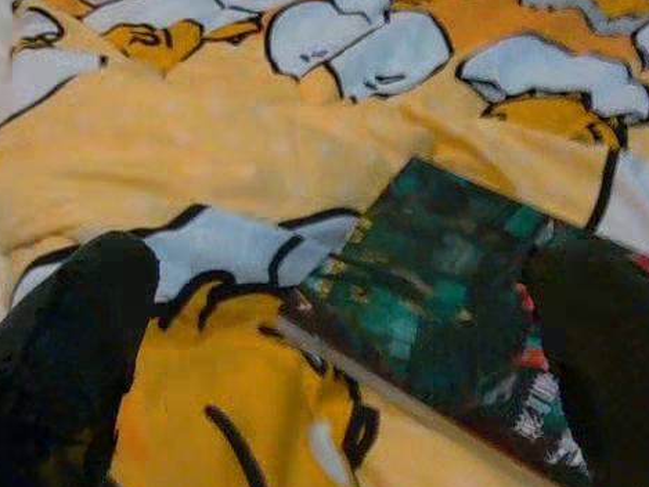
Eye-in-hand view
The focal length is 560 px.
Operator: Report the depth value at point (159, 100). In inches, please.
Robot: It's 12.4 in away.
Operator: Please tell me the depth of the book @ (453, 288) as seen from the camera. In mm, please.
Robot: Roughly 263 mm from the viewpoint.
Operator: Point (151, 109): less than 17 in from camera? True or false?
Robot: True
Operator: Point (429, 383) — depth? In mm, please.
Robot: Estimated at 228 mm.
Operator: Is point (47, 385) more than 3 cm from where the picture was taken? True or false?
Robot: True
